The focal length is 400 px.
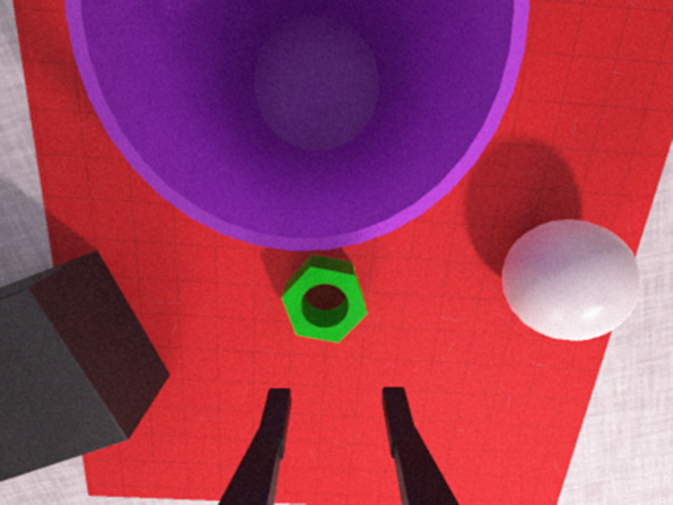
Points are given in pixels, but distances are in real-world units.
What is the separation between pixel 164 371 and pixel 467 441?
19.2cm

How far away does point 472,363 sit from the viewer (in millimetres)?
235

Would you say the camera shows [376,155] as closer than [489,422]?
Yes

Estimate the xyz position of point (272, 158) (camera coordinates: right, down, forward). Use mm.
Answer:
(-25, -37, 154)

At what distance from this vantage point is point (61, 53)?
0.182 meters

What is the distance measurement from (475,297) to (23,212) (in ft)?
0.805

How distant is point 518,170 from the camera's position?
0.660 ft

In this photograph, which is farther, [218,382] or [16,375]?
[218,382]

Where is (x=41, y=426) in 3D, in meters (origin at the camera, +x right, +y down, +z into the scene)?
(-0.135, 0.080, 0.181)

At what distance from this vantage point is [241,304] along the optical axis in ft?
0.726

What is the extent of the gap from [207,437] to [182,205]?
20.9 centimetres

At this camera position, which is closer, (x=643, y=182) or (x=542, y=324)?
(x=542, y=324)

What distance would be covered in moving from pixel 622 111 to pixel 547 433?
0.635 feet

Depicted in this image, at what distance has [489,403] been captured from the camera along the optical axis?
24.4cm

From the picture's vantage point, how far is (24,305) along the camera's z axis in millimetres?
163

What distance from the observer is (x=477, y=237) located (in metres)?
0.212

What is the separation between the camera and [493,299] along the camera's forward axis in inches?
8.77
